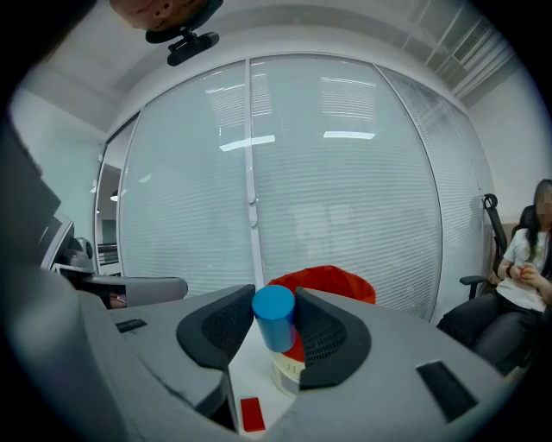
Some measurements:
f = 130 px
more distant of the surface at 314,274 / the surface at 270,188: The surface at 270,188
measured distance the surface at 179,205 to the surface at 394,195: 102.8 cm
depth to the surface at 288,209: 51.3 cm
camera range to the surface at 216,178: 54.7 cm
